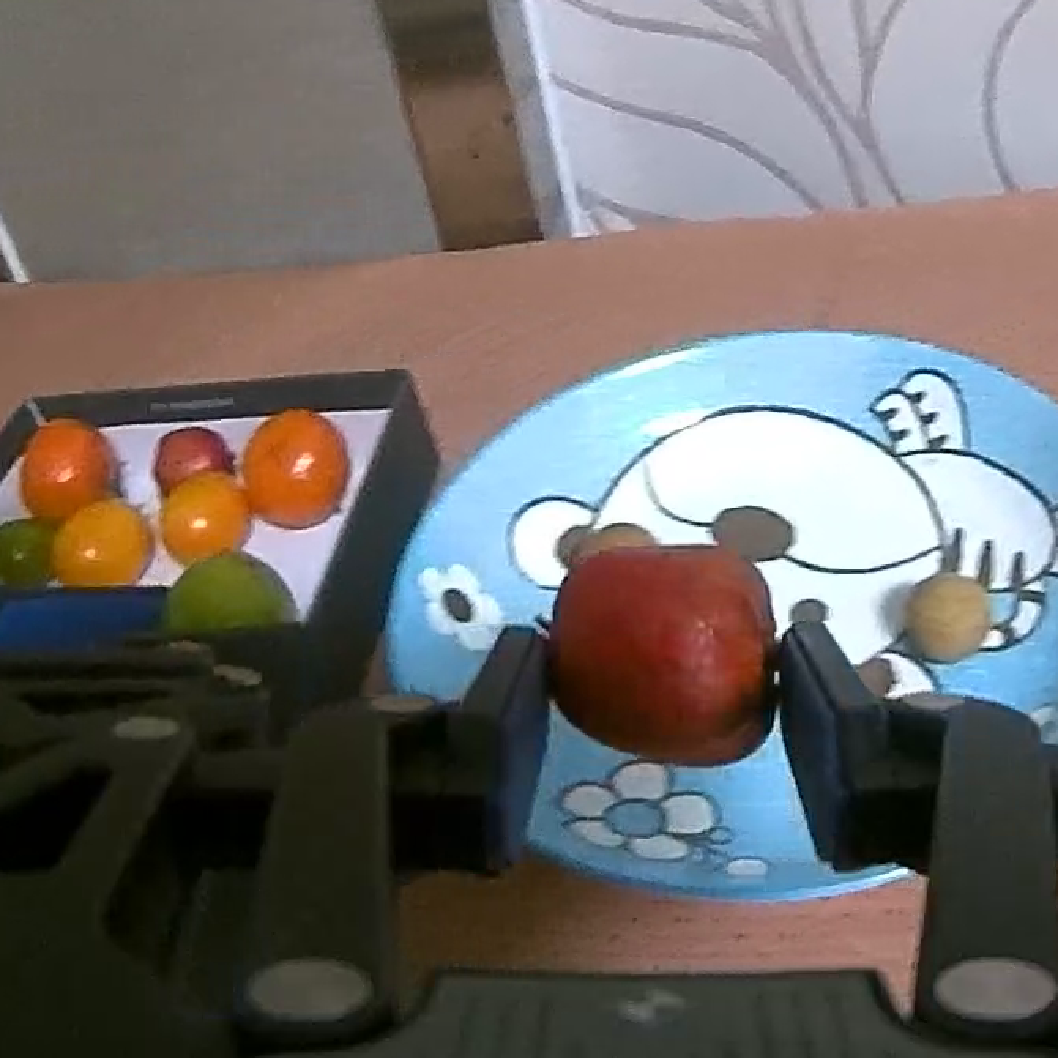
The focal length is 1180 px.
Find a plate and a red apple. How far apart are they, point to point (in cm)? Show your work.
Plate: at (877, 461), depth ≈ 36.8 cm
Red apple: at (658, 633), depth ≈ 13.7 cm
Difference in the image plane ≈ 7.0 cm
Depth difference = 36.8 - 13.7 = 23.1 cm
Total distance = √(difference in the image plane² + depth difference²) = √(7.0² + 23.1²) = 24.1 cm
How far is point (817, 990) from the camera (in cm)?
5.6
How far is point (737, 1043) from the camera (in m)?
0.05
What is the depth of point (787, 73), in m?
0.59
